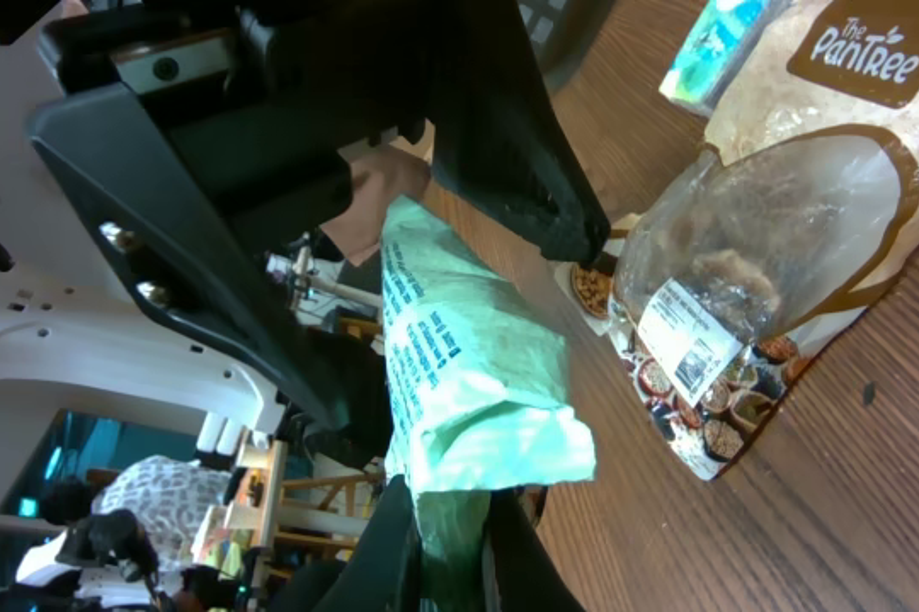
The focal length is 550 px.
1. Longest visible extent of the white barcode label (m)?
0.047
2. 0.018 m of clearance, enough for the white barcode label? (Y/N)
N
